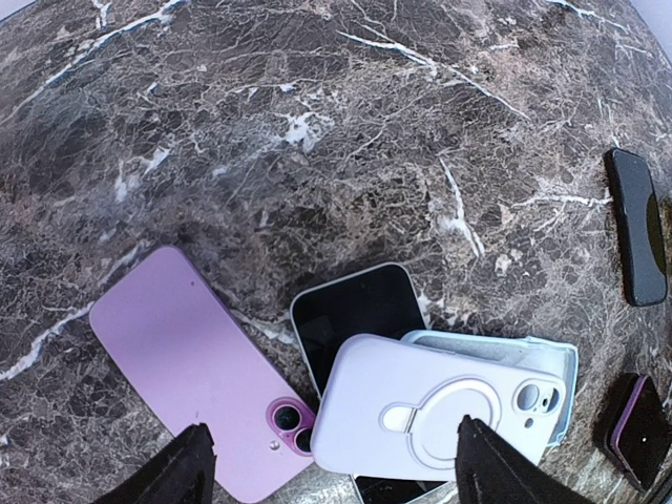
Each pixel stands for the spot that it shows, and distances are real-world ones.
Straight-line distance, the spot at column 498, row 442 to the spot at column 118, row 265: 20.1 centimetres.
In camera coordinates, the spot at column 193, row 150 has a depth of 20.3 centimetres.
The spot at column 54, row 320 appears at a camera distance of 17.1 centimetres.
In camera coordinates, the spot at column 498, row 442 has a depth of 7.3 centimetres.
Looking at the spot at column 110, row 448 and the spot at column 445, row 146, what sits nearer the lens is the spot at column 110, row 448.
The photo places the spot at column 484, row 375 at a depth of 17.4 centimetres.
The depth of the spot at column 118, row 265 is 18.4 centimetres.
